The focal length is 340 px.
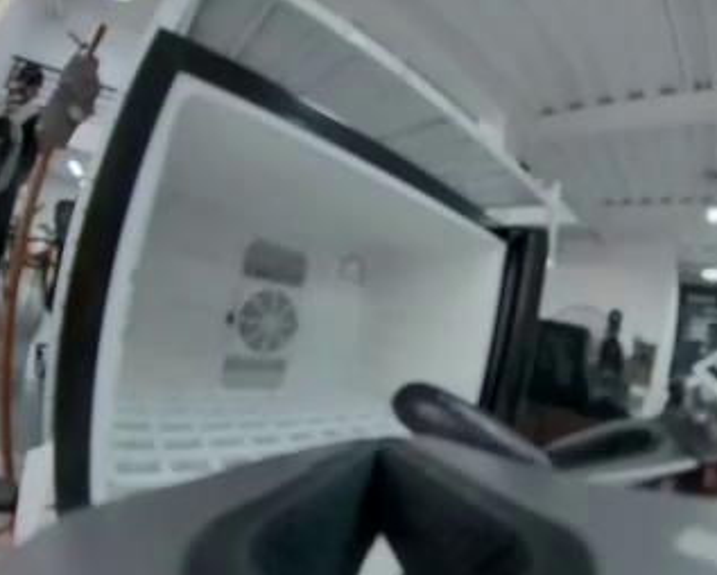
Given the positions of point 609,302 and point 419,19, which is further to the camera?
point 609,302

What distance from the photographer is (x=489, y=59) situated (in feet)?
6.55

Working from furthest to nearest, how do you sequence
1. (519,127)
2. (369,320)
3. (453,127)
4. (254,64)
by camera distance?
(519,127)
(453,127)
(254,64)
(369,320)

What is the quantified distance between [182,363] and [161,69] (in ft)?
1.03

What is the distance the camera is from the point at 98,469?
154 mm

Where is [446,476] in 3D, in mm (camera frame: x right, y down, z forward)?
(22, 49, 81)

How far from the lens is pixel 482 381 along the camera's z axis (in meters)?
0.39

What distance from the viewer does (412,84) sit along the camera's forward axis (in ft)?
3.27

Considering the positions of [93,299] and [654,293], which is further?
[654,293]

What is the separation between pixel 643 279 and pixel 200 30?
18.777ft

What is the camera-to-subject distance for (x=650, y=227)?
12.165 feet

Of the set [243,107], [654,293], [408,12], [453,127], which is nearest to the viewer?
[243,107]

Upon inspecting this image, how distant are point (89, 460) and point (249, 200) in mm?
294

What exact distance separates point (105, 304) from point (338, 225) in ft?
1.02

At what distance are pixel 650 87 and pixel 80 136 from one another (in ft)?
15.57

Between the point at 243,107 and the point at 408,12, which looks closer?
the point at 243,107

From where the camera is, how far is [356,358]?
0.53 metres

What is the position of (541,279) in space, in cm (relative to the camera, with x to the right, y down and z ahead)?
(22.3, -0.8, 38.4)

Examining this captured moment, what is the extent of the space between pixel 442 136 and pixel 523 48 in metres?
1.29

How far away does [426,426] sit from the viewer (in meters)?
0.23

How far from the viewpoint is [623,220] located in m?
3.74

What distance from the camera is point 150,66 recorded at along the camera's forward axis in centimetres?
14.9

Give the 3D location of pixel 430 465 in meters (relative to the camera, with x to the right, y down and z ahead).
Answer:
(0.020, 0.050, 0.089)
